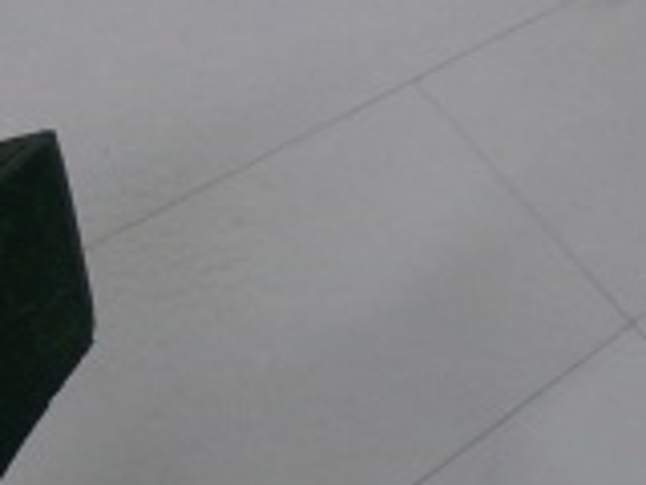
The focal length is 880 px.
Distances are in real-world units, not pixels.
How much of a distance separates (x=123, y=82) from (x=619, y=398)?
156mm

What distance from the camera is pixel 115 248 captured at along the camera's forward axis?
0.224 m

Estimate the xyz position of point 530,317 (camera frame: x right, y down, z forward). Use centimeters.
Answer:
(5.2, 1.9, 21.3)

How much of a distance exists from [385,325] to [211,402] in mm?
44

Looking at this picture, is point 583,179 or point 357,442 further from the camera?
point 583,179

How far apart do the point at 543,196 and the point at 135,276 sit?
106 mm

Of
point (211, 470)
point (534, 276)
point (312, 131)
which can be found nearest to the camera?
point (211, 470)

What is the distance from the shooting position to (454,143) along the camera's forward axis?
0.787ft

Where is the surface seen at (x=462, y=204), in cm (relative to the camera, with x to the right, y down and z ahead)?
(3.7, -1.0, 23.0)

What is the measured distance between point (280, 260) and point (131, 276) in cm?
3.5

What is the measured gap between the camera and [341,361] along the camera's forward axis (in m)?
0.208

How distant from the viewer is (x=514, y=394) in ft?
0.667

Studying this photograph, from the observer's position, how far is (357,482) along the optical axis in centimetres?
19.4

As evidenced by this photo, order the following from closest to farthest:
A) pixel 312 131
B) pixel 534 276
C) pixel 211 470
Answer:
pixel 211 470 → pixel 534 276 → pixel 312 131

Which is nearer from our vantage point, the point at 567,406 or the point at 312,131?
the point at 567,406

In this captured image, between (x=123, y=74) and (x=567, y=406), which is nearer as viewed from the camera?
(x=567, y=406)

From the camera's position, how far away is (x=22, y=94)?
0.248 meters

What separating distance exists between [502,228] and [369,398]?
0.191 ft

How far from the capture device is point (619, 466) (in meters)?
0.194

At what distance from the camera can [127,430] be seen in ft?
0.659

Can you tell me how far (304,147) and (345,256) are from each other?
35 millimetres

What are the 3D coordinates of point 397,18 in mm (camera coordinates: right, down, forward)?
(23, -67, 263)

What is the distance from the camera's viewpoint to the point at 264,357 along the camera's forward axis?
209 mm
